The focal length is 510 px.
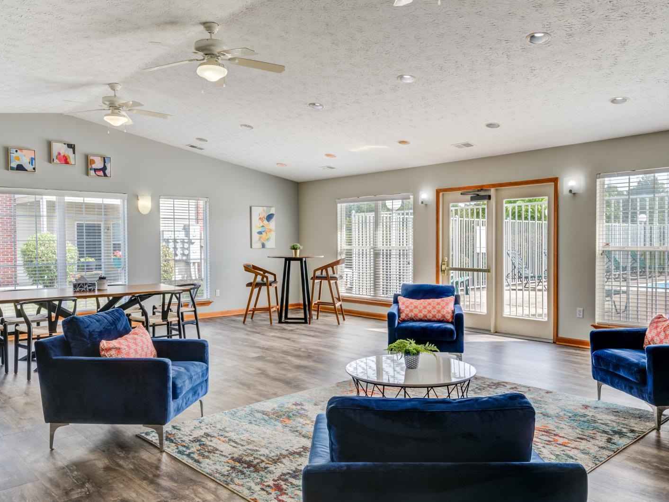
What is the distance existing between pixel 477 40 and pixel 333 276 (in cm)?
491

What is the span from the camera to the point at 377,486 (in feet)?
4.96

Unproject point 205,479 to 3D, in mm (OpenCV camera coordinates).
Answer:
(-698, 1236, 2742)

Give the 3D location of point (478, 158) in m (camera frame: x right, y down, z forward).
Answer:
(2.00, -1.27, 7.02)

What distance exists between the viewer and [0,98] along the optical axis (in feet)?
18.7

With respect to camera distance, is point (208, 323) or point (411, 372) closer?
point (411, 372)

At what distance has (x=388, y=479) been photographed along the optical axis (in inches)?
59.1

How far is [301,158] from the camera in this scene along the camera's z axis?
26.3 feet

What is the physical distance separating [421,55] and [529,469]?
11.0 ft

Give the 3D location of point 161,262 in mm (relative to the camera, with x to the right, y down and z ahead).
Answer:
(-2772, 178, 8085)

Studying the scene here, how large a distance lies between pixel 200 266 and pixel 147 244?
1.01 m

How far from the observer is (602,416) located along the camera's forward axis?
3621mm

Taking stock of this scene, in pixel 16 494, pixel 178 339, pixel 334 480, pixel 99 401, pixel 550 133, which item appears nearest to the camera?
pixel 334 480

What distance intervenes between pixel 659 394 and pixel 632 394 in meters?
0.26

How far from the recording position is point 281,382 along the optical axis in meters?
4.57

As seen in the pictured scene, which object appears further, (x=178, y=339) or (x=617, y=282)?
(x=617, y=282)

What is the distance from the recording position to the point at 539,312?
21.6 ft

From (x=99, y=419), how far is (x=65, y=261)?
4.80m

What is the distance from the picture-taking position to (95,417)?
308cm

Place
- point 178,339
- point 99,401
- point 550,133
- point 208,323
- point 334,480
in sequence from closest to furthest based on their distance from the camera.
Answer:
point 334,480
point 99,401
point 178,339
point 550,133
point 208,323

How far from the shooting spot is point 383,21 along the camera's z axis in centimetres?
354

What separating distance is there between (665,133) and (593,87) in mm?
1674

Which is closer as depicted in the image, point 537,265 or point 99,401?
point 99,401
